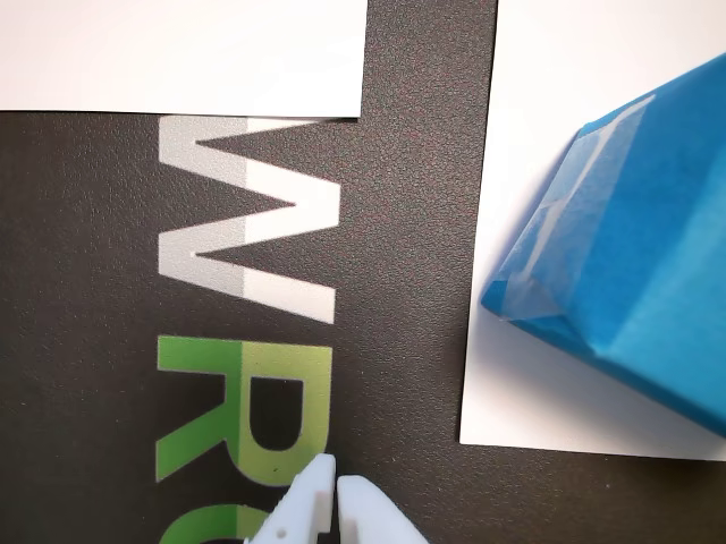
> What is the distance between the camera and the spot at (380,265)? A rough figure will do.
0.12 metres
> What is the distance between the camera and the spot at (345,273)? A rough figure will do.
0.12 metres
> What is the distance between the camera and the spot at (420,278)? A rough figure will do.
0.12 metres
> What is the distance between the camera and the spot at (433,249)? A rough figure will do.
0.11 metres
> What is the distance between the camera and the spot at (530,444)? A rough figure will do.
0.12 metres
> What is the distance between the camera and the spot at (349,260)? A rough figure will do.
0.12 metres
> Work out how far the spot at (347,262) is from the camera's viewpoint. A rough figure will do.
0.12 metres
